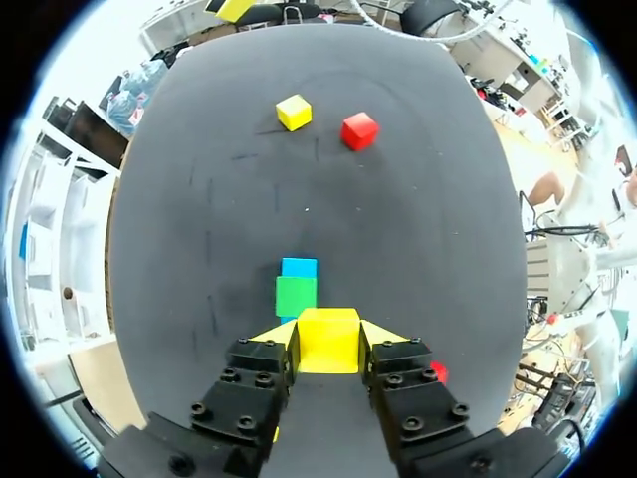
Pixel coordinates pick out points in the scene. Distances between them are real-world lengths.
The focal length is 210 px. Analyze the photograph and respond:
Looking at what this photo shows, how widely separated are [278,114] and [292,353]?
0.26 metres

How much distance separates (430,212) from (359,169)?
98 mm

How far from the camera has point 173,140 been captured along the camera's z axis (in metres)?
0.22

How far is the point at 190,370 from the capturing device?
7.31 inches

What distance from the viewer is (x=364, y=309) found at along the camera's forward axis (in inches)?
8.24

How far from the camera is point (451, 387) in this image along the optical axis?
0.20 m

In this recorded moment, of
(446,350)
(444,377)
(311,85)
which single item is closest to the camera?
(444,377)

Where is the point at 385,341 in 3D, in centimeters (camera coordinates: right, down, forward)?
(2.6, 4.4, 8.4)

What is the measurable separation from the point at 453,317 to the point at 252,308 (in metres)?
0.23

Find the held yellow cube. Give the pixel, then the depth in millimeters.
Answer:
(328, 341), 103 millimeters

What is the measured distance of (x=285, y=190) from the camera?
22.2 centimetres

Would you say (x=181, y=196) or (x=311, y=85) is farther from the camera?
(x=311, y=85)

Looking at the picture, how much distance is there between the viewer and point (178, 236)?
0.21 metres

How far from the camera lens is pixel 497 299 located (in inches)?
8.64

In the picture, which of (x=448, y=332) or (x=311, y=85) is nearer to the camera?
(x=448, y=332)

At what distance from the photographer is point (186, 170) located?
21.9 centimetres

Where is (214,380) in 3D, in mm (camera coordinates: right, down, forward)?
(-138, 168, 187)
